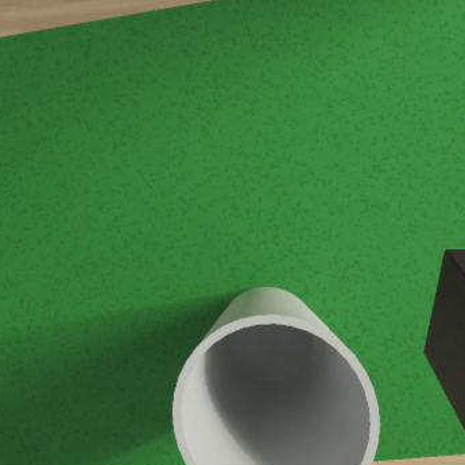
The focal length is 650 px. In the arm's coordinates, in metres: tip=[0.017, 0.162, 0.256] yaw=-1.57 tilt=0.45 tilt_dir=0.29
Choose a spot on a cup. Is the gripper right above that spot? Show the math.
Cup: at (275, 410)
Spot straight below the gripper: (209, 201)
Error right in the picture ≈ 0.033 m
Error up in the picture ≈ -0.089 m
Picture right, in the arm's axes = (cos(yaw), sin(yaw)) = (cos(-1.57), sin(-1.57)) = (0.001, -1.000)
Picture up, in the arm's axes = (-sin(yaw), cos(yaw)) = (1.000, 0.001)
Move = error right × picture right + error up × picture up = 0.033 × (0.001, -1.000) + (-0.089) × (1.000, 0.001) = (-0.089, -0.033) m
Goal = tip + move = (0.017, 0.162) + (-0.089, -0.033) = (-0.072, 0.129) m
Distance to move = √((-0.089)² + (-0.033)²) = 0.095 m
Lined up (within 0.02 m)? 0.095 ≥ 0.02, so no
